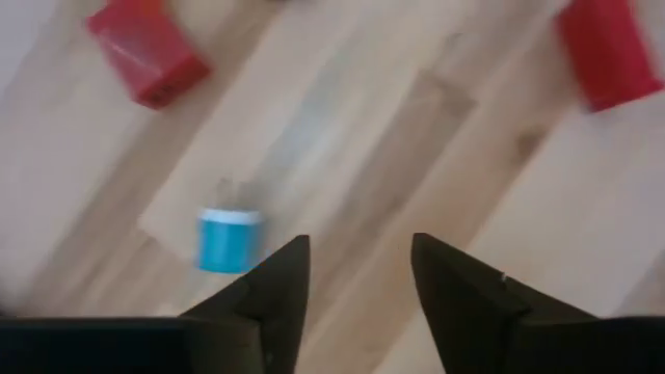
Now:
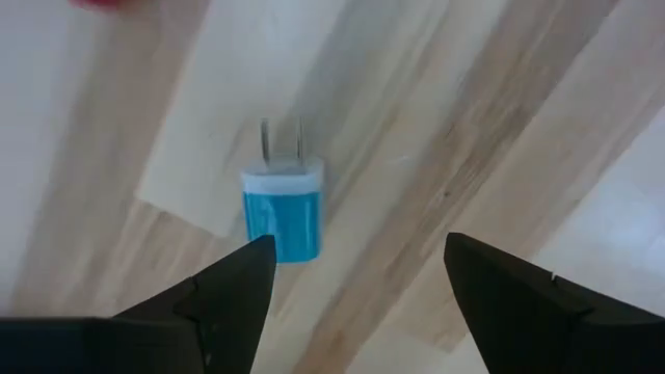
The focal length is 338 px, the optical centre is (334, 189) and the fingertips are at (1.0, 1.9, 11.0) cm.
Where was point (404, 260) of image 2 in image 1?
[331, 283]
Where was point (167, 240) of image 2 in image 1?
[145, 259]
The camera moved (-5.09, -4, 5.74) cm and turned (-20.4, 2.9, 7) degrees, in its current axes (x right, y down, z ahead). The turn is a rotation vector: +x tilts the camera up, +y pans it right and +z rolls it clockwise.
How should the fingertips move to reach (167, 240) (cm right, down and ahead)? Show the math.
In image 1: (145, 259)
Lens distortion: small
With the camera's turn undone = (145, 259) rotated by (20.4, -2.9, -7) degrees = (129, 162)
Shift in y = 162 − 240 = -78 px
Pixels from centre = 162 − 189 = -27 px
Depth = (focal length × move down − pixels from centre × move ahead) / shift = (338 × (-4) − (-27) × 5.74) / (-78) = (-1352 − (-154.98)) / (-78) = -1197.02 / (-78) = 15.3 cm
Right of the camera = (x − centre x) × depth / focal length = (167 − 334) × 15.3 / 338 = -7.6 cm
Down from the camera = (y − centre y) × depth / focal length = (240 − 189) × 15.3 / 338 = 2.3 cm
From the fingertips = (right, down, depth) − fingertips = (-7.6, 2.3, 15.3) − (1.0, 1.9, 11.0) = (-8.6, 0.4, 4.3) cm
Would the fingertips close on that exact spot? no
